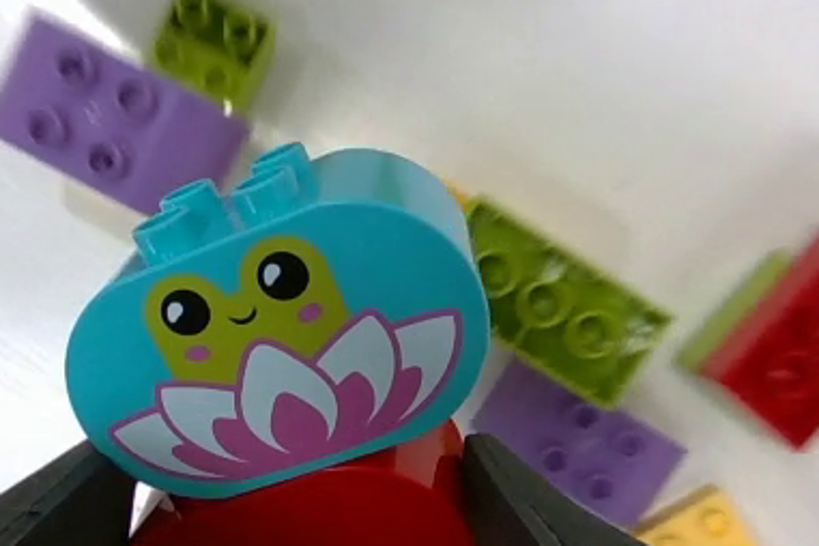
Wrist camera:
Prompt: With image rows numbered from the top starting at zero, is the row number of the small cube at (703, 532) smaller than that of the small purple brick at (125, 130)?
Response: no

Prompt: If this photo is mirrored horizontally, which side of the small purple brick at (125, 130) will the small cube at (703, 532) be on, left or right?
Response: left

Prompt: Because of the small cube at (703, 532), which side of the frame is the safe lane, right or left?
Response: left

